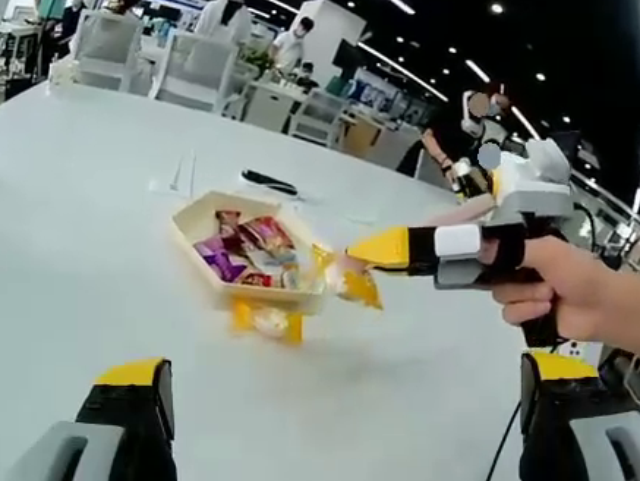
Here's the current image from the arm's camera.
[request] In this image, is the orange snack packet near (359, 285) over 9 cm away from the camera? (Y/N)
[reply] Y
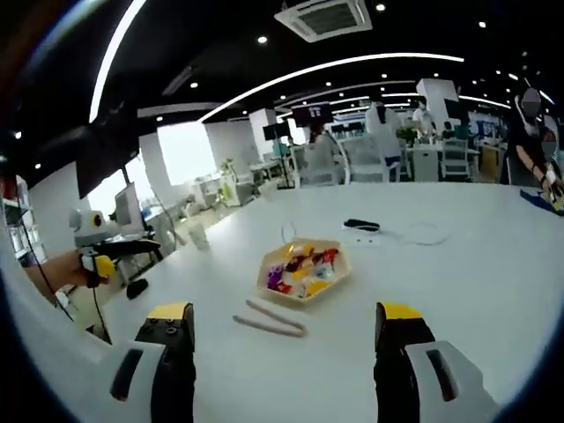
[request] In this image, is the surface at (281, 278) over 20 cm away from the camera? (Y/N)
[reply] Y
